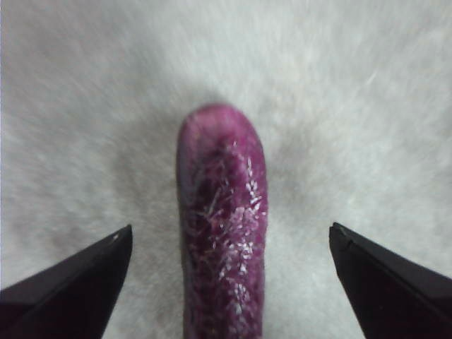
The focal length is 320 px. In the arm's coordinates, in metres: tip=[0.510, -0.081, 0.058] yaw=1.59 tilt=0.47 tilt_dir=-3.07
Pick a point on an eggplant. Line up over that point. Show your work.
Eggplant: at (222, 226)
Spot straight below the gripper: (231, 233)
Error right in the image: about -0.004 m
Error up in the image: about 0.003 m
Image right, in the arm's axes = (cos(yaw), sin(yaw)) = (cos(1.59), sin(1.59)) = (-0.019, 1.000)
Image up, in the arm's axes = (-sin(yaw), cos(yaw)) = (-1.000, -0.019)
Move = error right * image right + error up * image up = -0.004 * (-0.019, 1.000) + 0.003 * (-1.000, -0.019) = (-0.003, -0.004) m
New position = tip + move = (0.510, -0.081) + (-0.003, -0.004) = (0.507, -0.085) m
Distance to move = sqrt((-0.003)^2 + (-0.004)^2) = 0.005 m
Lined up before the move (within 0.02 m)? 0.005 < 0.02, so yes
